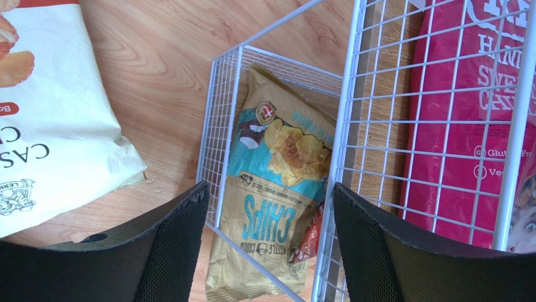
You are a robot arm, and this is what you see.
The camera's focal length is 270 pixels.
Q: Can you tell me which way the gripper should slide sideways to line up with the cream bag at column 50, row 113?
A: Left.
Q: Which way, closer to the camera or farther from it, must the cream bag at column 50, row 113 be carried to arrive at the CHIPS bag at column 277, row 183?
A: Farther.
Q: As seen in the frame, should the CHIPS bag at column 277, row 183 be carried up or down to reach the cream bag at column 50, row 113?
A: Up.
Q: Which horizontal direction in the frame leads the cream bag at column 50, row 113 to the CHIPS bag at column 277, row 183?
A: Right.
